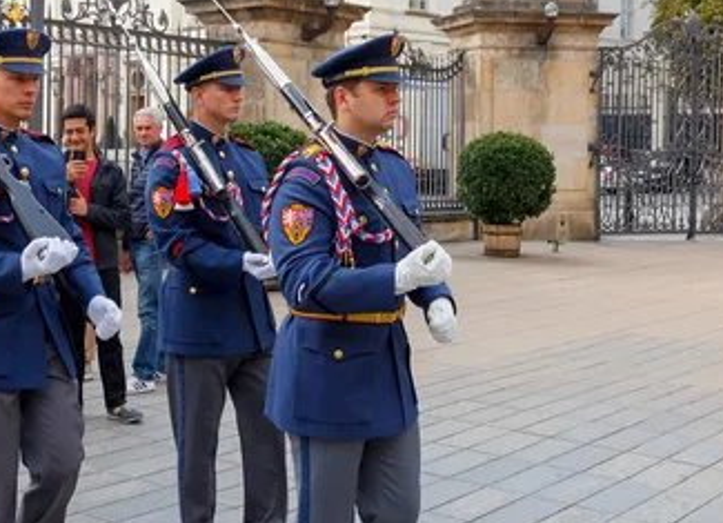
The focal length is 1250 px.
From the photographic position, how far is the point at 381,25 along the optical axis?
4262cm

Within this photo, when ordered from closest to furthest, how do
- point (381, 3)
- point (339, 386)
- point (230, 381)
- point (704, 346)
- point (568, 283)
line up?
point (339, 386)
point (230, 381)
point (704, 346)
point (568, 283)
point (381, 3)

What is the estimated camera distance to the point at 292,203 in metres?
3.51

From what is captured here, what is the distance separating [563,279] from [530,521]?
30.9ft

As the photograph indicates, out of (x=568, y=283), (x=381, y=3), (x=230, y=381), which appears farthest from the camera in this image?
(x=381, y=3)

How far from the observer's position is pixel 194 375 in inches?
188

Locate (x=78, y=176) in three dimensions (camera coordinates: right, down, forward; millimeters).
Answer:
(-1703, -511, 7603)

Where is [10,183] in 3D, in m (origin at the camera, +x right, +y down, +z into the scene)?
(-1.08, -0.24, 3.88)

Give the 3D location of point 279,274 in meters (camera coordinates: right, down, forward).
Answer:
(-0.23, 0.04, 3.52)

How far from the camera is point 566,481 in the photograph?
6032 mm

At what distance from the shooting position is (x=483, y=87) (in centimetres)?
1905

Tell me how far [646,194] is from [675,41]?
8.85 feet

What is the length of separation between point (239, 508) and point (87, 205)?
2.73 metres

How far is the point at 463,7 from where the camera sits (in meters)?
19.2

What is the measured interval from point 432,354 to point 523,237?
1014 centimetres

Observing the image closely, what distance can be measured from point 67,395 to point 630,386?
5113 mm

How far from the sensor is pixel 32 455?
159 inches

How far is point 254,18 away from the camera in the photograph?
1507cm

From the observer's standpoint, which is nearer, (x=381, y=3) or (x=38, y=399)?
(x=38, y=399)

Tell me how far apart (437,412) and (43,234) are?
4067 mm

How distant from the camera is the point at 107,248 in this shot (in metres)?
7.83

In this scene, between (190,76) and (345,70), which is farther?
(190,76)

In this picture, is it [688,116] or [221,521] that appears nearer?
[221,521]
